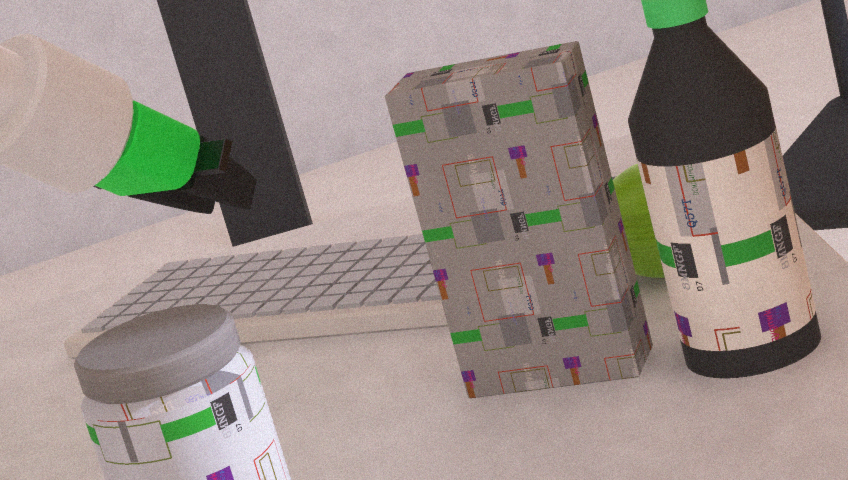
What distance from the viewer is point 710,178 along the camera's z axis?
3.100ft

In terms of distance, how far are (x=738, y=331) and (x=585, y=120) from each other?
0.419ft

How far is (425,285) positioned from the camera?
118.2 centimetres

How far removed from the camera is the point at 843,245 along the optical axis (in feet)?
10.950

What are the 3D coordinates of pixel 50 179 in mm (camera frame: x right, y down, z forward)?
(-197, -32, 1052)

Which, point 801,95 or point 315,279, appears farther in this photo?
point 801,95

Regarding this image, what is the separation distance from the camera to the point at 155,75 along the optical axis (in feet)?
14.981

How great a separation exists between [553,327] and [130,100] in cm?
25.5

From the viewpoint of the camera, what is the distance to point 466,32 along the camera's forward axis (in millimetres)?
4765

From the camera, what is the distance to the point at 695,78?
941 millimetres

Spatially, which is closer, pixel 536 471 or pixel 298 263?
pixel 536 471

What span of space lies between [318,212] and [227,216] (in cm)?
148.6

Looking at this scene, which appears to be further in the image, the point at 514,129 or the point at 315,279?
the point at 315,279

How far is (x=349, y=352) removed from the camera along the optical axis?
1157 mm

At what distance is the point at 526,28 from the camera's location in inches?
189.29

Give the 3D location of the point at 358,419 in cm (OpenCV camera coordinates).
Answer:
(-3.5, 9.5, 105.6)

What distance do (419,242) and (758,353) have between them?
34.0 centimetres
